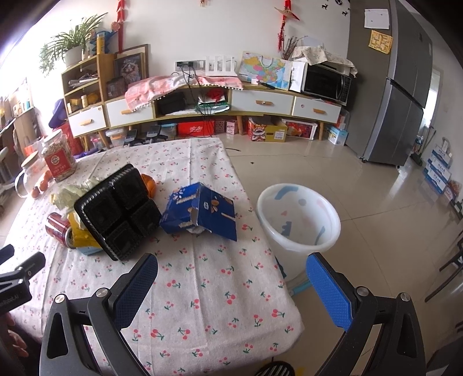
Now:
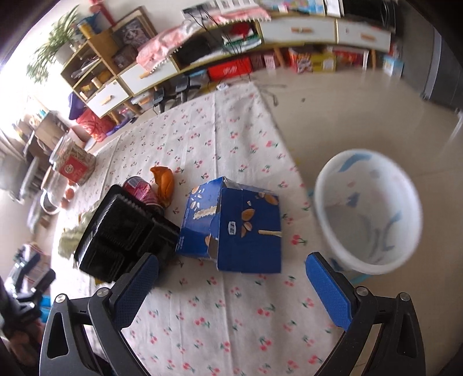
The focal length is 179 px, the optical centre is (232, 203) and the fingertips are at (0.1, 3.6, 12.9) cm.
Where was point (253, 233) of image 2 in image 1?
[218, 213]
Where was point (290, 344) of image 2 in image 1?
[251, 298]
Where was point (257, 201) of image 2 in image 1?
[220, 198]
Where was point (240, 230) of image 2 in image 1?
[210, 208]
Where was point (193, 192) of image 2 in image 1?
[175, 192]
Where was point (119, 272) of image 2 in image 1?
[115, 226]
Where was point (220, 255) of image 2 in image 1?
[199, 216]
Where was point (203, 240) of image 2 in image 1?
[186, 210]
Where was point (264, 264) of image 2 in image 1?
[226, 233]
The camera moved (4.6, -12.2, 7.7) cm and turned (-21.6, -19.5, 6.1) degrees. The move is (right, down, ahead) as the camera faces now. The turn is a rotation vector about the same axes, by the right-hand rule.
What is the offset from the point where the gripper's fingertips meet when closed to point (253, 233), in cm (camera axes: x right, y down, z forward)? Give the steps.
Match in image 1: (218, 213)
Lens distortion: small
Without the rotation = (218, 213) rotated by (21.6, 19.5, -6.1) degrees = (279, 140)
Disparity in y = 140 - 233 = -93 px
Pixels from centre = 140 - 203 = -63 px
Depth = (focal length · move down - pixels from centre · move ahead) / disparity = (179 · (-12.2) - (-63) · 7.7) / (-93) = (-2183.8 - (-485.1)) / (-93) = -1698.7 / (-93) = 18.3 cm
Right of the camera = (x - centre x) · depth / focal length = (253 - 232) · 18.3 / 179 = 2.1 cm
Down from the camera = (y - centre y) · depth / focal length = (233 - 203) · 18.3 / 179 = 3.1 cm
Offset = (right, down, depth) - fingertips = (2.1, 3.1, 18.3) - (0.1, 3.6, 12.9) = (2.0, -0.5, 5.4) cm
Between the fingers? no
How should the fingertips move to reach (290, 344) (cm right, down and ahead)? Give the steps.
Match in image 1: (251, 298)
Lens distortion: too large to triangulate
Estimated depth ≈ 14.6 cm
Right of the camera ≈ 6.5 cm
Down from the camera ≈ 15.8 cm
Offset = (right, down, depth) - fingertips = (6.5, 15.8, 14.6) - (0.1, 3.6, 12.9) = (6.4, 12.2, 1.7) cm
Between the fingers? no
